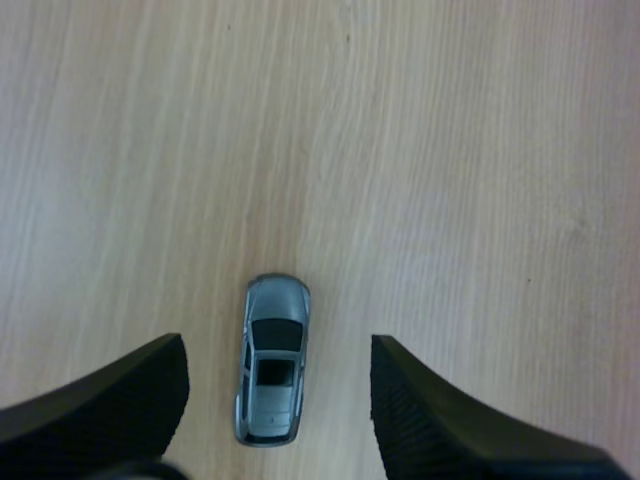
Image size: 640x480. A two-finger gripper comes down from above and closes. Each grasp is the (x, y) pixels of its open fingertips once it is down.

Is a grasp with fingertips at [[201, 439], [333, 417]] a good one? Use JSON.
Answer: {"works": true}

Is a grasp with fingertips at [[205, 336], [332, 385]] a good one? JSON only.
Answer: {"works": true}

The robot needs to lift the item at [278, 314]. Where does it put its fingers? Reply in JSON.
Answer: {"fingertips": [[213, 350], [328, 354]]}

